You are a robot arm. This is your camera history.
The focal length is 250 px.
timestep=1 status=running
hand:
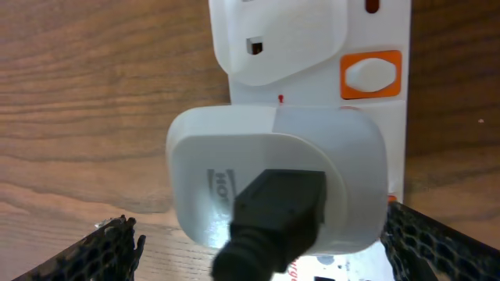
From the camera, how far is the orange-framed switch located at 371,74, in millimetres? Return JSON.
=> {"value_mm": 85}
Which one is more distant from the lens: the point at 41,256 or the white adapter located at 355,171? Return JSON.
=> {"value": "point at 41,256"}
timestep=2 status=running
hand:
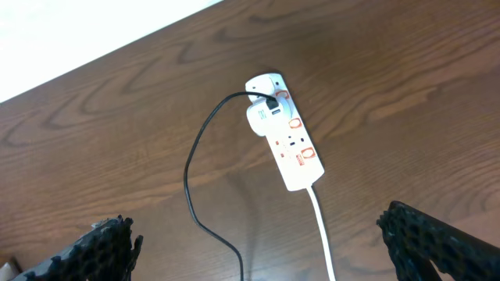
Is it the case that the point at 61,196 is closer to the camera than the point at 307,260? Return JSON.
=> {"value": false}
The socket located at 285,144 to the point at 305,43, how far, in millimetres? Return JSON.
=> {"value_mm": 202}
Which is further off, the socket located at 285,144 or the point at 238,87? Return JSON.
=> {"value": "point at 238,87"}
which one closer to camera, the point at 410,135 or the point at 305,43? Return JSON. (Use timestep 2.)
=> {"value": "point at 410,135"}
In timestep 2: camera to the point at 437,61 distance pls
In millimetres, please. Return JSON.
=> {"value_mm": 420}
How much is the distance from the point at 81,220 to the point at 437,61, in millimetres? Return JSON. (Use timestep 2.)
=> {"value_mm": 704}
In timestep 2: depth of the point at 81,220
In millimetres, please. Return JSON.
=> {"value_mm": 487}
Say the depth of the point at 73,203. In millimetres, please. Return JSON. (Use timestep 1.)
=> {"value_mm": 186}
